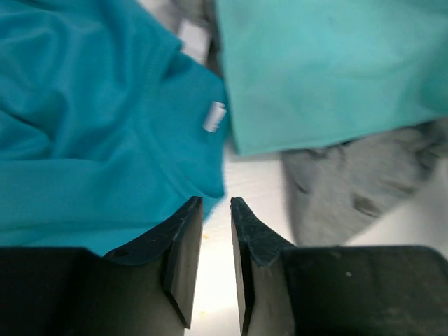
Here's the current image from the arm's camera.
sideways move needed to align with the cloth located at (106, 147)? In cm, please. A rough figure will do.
left by 9
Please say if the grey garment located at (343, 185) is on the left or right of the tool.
right
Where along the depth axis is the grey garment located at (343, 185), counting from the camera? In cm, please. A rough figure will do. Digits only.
30
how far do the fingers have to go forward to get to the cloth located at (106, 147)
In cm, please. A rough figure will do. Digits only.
7
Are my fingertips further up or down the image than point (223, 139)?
down
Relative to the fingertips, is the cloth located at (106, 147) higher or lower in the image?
higher
